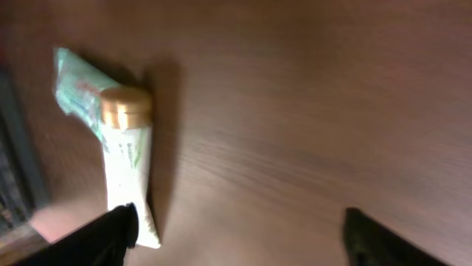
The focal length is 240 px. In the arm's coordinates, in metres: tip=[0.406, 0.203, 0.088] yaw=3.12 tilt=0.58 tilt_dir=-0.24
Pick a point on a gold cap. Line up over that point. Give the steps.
Gold cap: pixel (125, 100)
Where the gripper would land: (307, 146)
Offset right in the picture ≈ -0.164 m
Offset up in the picture ≈ 0.021 m
Picture right, in the arm's axes = (cos(yaw), sin(yaw)) = (cos(3.12), sin(3.12)) = (-1.000, 0.022)
Picture up, in the arm's axes = (-sin(yaw), cos(yaw)) = (-0.022, -1.000)
Move = offset right * picture right + offset up * picture up = -0.164 * (-1.000, 0.022) + 0.021 * (-0.022, -1.000) = (0.164, -0.025) m
Target = tip + move = (0.406, 0.203) + (0.164, -0.025) = (0.570, 0.178) m
Length of the move = sqrt(0.164^2 + (-0.025)^2) = 0.166 m
Already lined up (within 0.02 m)? 0.166 >= 0.02, so no
